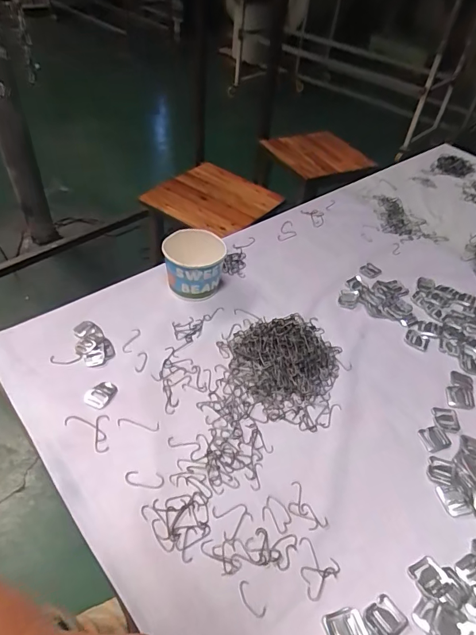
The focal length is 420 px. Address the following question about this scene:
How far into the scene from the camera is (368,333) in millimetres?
637

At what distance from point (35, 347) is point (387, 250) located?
61.4cm

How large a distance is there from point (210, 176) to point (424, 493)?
3.376 feet

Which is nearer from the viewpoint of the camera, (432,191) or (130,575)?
(130,575)

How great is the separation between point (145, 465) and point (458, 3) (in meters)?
2.71

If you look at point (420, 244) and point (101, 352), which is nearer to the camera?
point (101, 352)

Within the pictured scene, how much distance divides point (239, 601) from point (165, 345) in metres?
0.32

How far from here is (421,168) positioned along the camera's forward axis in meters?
1.02

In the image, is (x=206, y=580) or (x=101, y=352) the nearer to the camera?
(x=206, y=580)

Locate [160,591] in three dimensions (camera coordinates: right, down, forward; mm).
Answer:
(-73, 257, 384)

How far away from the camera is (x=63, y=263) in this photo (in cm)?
192.4

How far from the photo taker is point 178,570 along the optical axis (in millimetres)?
396

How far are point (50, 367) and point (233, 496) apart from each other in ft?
0.96

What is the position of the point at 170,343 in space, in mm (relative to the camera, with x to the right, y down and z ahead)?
(-95, 36, 587)

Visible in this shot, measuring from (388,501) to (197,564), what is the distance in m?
0.22

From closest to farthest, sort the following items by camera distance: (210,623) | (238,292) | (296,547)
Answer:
(210,623), (296,547), (238,292)

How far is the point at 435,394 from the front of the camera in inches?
22.08

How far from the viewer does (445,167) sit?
1032 millimetres

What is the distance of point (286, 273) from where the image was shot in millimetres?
710

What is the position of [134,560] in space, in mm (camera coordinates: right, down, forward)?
(-100, 235, 397)

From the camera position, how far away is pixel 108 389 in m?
0.53

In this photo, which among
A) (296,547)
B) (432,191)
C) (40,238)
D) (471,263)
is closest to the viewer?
(296,547)

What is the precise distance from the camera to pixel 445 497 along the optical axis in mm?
467
